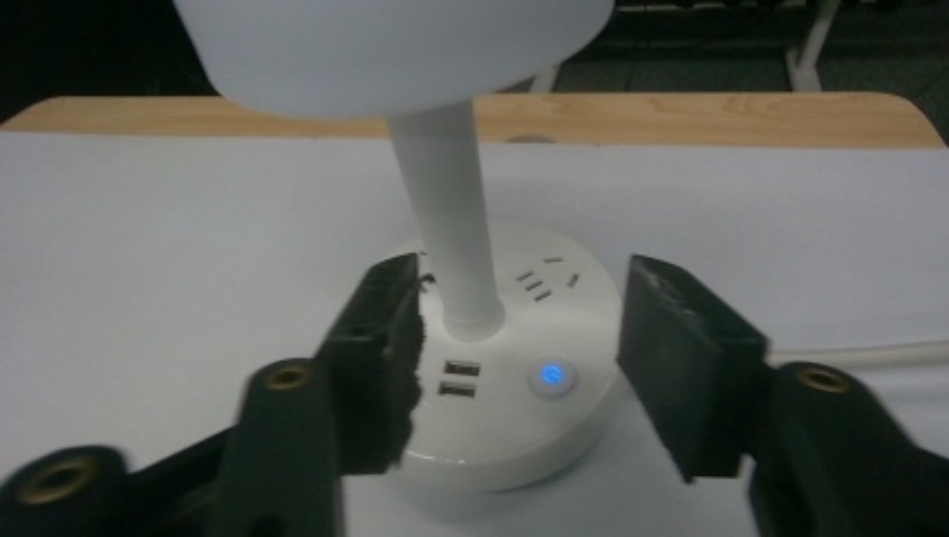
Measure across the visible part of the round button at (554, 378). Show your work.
Actual size ≈ 1.5 cm
Opposite edges: (531, 378), (574, 378)
Apparent size = 574 - 531 = 43 px
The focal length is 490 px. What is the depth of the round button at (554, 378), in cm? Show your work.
Distance from the camera = focal length × actual size / apparent size = 490 × 1.5 / 43 = 17.1 cm
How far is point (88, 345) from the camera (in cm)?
24.9
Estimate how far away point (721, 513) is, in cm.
16.0
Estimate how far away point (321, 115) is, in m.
0.087
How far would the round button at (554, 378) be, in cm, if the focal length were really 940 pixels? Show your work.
Distance from the camera = focal length × actual size / apparent size = 940 × 1.5 / 43 = 32.8 cm
